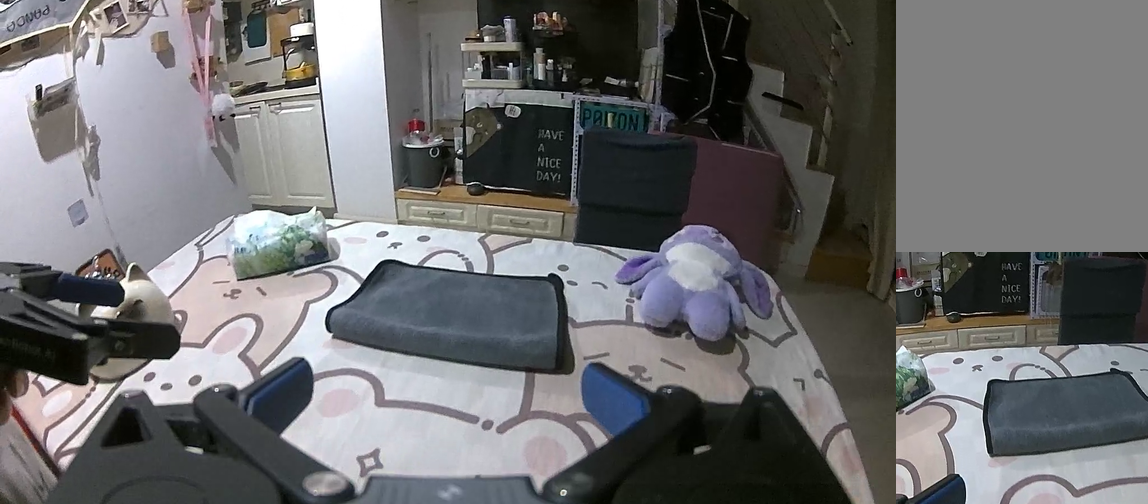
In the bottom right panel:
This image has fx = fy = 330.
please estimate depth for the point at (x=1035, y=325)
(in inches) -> 89.9
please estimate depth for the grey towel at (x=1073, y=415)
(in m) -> 0.528
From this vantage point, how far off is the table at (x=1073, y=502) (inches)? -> 15.5
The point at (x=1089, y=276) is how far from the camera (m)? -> 1.289
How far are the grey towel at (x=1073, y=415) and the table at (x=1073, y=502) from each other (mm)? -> 168
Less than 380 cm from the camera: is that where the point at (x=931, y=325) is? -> yes
